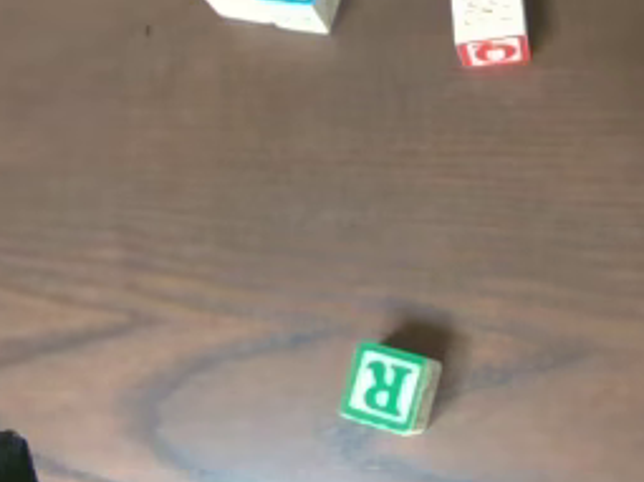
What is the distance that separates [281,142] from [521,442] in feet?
0.563

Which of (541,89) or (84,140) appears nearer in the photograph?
(541,89)

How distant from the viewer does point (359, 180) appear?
37.0cm

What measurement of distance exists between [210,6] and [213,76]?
39mm

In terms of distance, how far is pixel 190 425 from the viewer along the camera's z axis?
37.3 centimetres

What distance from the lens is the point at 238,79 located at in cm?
40.0

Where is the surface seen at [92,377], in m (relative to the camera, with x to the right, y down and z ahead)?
(-0.103, 0.061, 0.393)

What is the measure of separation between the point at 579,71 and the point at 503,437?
0.160 meters

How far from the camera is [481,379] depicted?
0.336 m

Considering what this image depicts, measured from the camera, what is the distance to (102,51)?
428 millimetres

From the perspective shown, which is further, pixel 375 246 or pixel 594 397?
pixel 375 246

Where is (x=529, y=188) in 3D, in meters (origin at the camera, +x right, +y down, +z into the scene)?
(0.090, -0.023, 0.345)

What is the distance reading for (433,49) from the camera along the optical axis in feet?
1.221

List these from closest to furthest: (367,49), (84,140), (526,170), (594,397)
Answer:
(594,397)
(526,170)
(367,49)
(84,140)

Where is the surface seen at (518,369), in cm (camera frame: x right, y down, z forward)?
(8.1, 5.3, 33.2)

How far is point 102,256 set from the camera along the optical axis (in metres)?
0.404

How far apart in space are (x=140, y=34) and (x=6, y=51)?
77 millimetres

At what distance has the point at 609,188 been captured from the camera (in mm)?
334

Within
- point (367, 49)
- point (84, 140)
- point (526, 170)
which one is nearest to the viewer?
point (526, 170)

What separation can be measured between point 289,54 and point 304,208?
0.254ft

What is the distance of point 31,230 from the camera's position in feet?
1.375

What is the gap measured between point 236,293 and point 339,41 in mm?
127

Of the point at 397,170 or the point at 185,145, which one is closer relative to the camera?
the point at 397,170
